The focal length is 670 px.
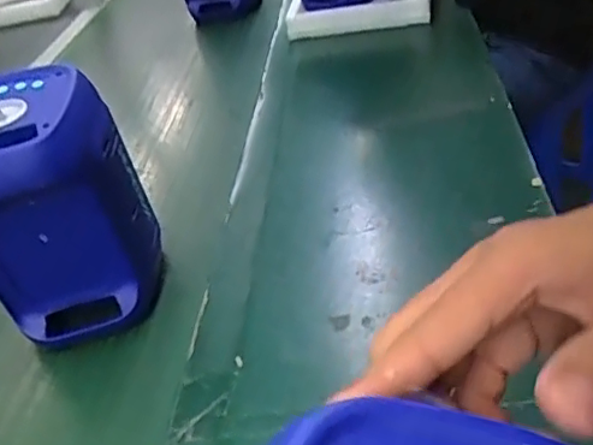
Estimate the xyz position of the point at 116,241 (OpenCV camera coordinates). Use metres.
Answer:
(-0.180, 0.019, 0.704)

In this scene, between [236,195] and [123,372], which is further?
[236,195]

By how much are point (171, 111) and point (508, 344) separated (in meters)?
1.041

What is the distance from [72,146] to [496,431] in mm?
541

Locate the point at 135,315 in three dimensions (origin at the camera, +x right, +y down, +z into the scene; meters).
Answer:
(-0.174, 0.102, 0.755)

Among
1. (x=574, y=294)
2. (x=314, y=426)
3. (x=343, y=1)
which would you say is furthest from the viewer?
(x=343, y=1)

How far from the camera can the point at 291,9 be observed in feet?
4.894

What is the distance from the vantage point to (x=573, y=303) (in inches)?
9.28

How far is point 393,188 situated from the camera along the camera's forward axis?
2.822 feet

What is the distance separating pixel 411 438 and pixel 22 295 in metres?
0.608

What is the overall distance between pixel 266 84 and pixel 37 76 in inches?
21.14

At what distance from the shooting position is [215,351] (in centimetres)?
69.4

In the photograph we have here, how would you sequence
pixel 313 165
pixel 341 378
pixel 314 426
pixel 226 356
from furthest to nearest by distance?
pixel 313 165 > pixel 226 356 > pixel 341 378 > pixel 314 426

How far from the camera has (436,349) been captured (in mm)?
235

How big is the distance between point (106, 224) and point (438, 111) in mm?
579

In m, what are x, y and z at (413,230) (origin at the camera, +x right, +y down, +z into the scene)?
(0.137, 0.009, 0.781)

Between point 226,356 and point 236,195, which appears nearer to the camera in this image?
point 226,356

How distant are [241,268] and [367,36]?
29.00 inches

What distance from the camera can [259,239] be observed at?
0.838 m

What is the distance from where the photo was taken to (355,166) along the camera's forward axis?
0.974 metres

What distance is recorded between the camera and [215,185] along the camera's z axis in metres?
1.199

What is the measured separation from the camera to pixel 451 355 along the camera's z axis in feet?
0.773

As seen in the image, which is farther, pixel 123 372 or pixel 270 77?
pixel 270 77
